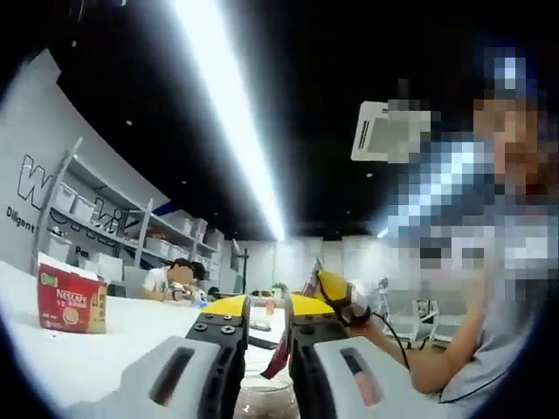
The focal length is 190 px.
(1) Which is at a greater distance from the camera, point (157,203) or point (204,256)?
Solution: point (204,256)
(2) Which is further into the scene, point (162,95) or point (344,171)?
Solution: point (344,171)
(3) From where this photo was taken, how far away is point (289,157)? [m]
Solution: 2.6
